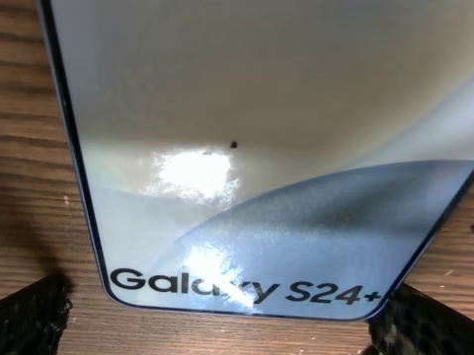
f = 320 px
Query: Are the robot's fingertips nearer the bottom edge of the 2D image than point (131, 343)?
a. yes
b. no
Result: b
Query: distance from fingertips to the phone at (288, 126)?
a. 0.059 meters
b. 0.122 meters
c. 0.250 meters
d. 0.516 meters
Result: a
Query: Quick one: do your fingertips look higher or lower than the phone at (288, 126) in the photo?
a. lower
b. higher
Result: a
